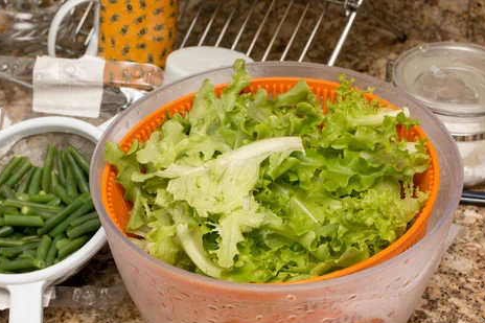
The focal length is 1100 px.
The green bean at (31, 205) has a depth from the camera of 830 millimeters.
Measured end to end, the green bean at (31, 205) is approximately 46 millimeters.
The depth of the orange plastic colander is 799 millimeters.
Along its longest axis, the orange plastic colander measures 217 millimeters.
